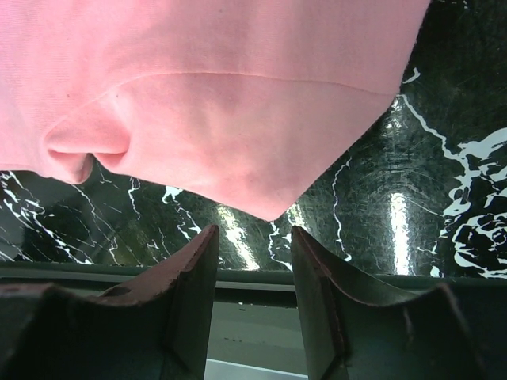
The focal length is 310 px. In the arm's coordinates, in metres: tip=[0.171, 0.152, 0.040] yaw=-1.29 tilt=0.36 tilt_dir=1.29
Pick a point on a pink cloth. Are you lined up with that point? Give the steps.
Pink cloth: at (226, 100)
Going straight down, the gripper lands at: (267, 201)
Offset right in the image: about -0.017 m
Offset up in the image: about 0.057 m
Image right, in the arm's axes = (cos(yaw), sin(yaw)) = (cos(-1.29), sin(-1.29)) = (0.277, -0.961)
Image up, in the arm's axes = (-sin(yaw), cos(yaw)) = (0.961, 0.277)
Move = offset right * image right + offset up * image up = -0.017 * (0.277, -0.961) + 0.057 * (0.961, 0.277) = (0.050, 0.032) m
Target = tip + move = (0.171, 0.152) + (0.050, 0.032) = (0.221, 0.184) m
Distance to move = sqrt(0.050^2 + 0.032^2) = 0.059 m
Lined up (within 0.02 m)? 0.059 >= 0.02, so no
